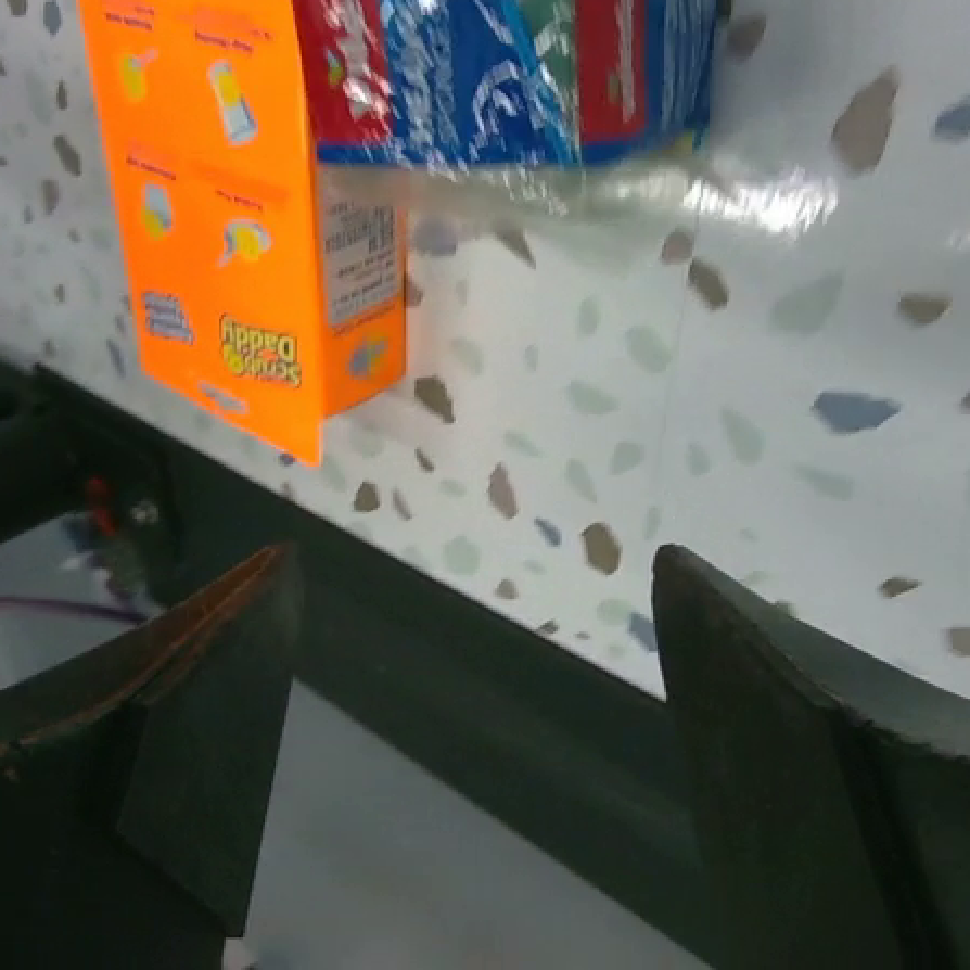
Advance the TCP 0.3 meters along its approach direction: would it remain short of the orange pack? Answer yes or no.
No.

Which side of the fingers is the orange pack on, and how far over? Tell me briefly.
For the orange pack: 0.066 meters to the left.

